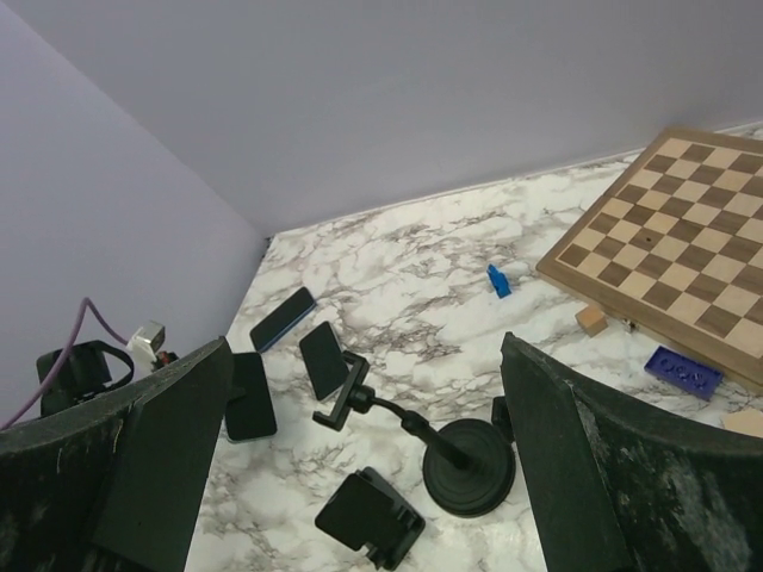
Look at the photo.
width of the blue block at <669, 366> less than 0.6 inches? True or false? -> False
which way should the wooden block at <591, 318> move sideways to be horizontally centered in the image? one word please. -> Left
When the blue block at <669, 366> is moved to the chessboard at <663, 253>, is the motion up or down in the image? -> Up
